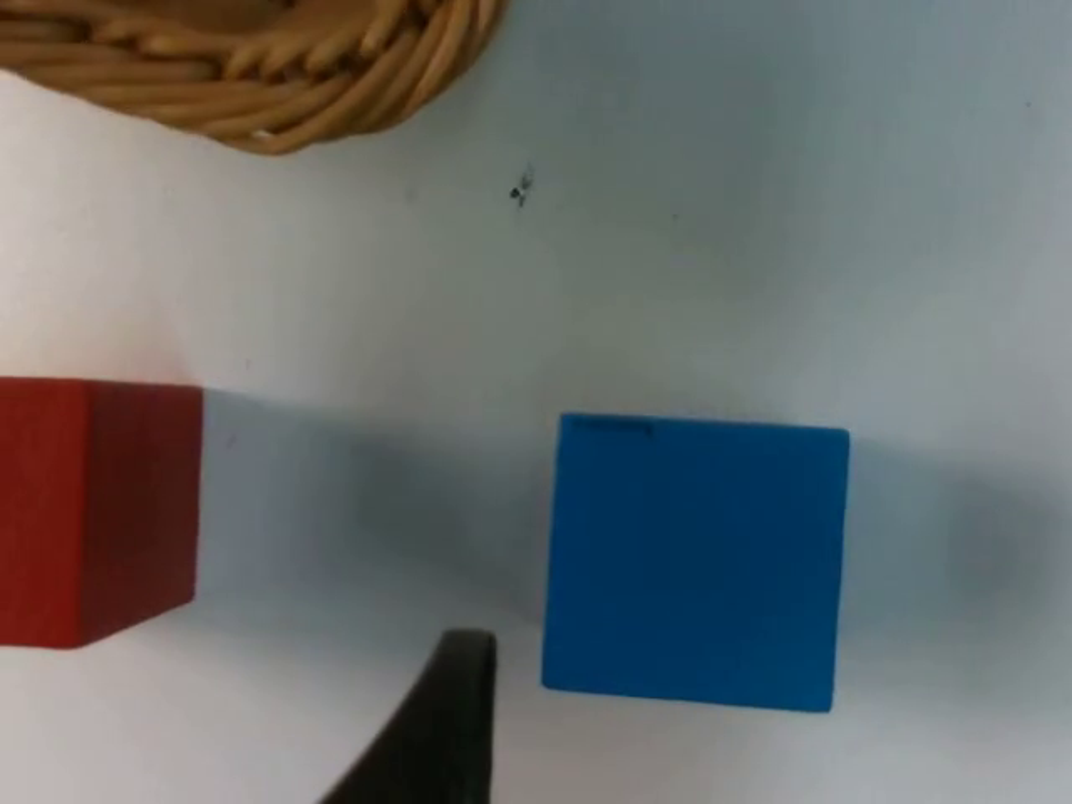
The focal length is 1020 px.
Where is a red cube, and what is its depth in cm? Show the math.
Pixel: (97, 456)
Endpoints: (101, 382), (101, 637)
Apparent size = 637 - 382 = 255 px
Real size: about 4.8 cm
Distance = focal length * real size / apparent size = 1020 * 4.8 / 255 = 19.2 cm
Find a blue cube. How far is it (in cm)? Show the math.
Pixel: (694, 585)
Endpoints: (552, 551), (839, 571)
Apparent size = sqrt((839 - 552)^2 + (571 - 551)^2) = 288 px
Real size: about 4.9 cm
Distance = focal length * real size / apparent size = 1020 * 4.9 / 288 = 17.4 cm
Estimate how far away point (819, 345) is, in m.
0.223
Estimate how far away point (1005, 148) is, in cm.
21.9
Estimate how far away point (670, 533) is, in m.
0.176
